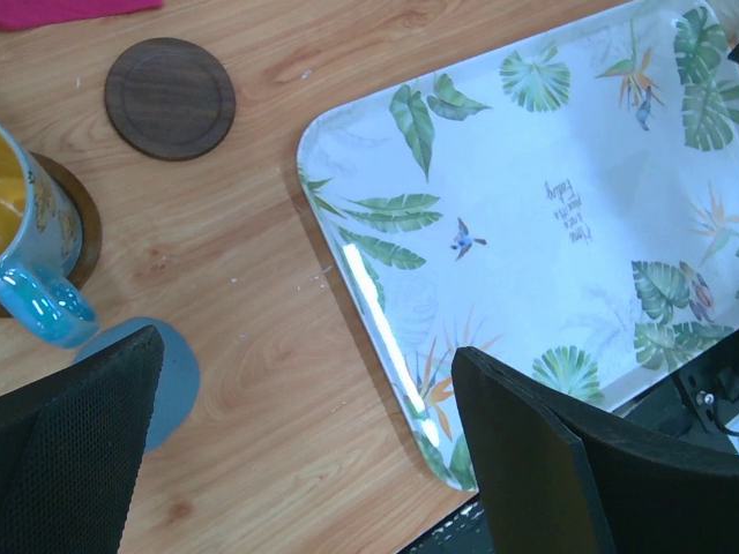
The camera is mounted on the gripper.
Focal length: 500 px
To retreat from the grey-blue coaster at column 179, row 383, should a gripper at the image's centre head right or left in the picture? right
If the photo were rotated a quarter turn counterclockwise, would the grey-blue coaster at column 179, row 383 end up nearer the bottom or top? bottom
